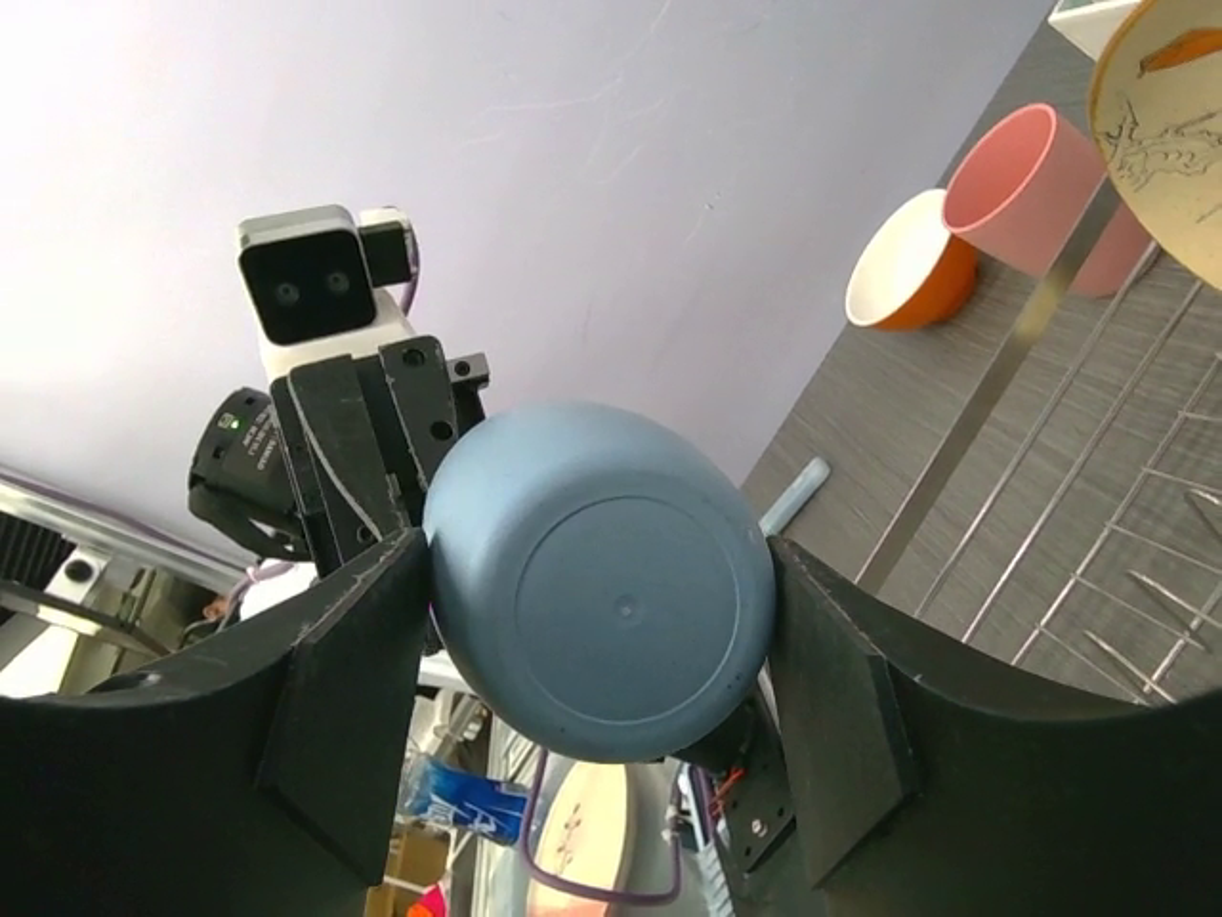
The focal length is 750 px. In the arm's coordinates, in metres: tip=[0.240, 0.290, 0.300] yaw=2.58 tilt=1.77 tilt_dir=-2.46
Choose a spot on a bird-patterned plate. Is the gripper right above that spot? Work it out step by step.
Bird-patterned plate: pixel (1156, 86)
Where the gripper would land: (599, 547)
Gap right in the picture ≈ 0.161 m
Gap up in the picture ≈ 0.145 m
Picture right, in the arm's axes = (cos(yaw), sin(yaw)) = (cos(2.58), sin(2.58)) = (-0.846, 0.533)
Picture up, in the arm's axes = (-sin(yaw), cos(yaw)) = (-0.533, -0.846)
Move = gap right * picture right + gap up * picture up = 0.161 * (-0.846, 0.533) + 0.145 * (-0.533, -0.846) = (-0.213, -0.037) m
Target = tip + move = (0.240, 0.290) + (-0.213, -0.037) = (0.027, 0.253) m
Length of the move = sqrt((-0.213)^2 + (-0.037)^2) = 0.216 m
Lined up (within 0.02 m)? 0.216 >= 0.02, so no
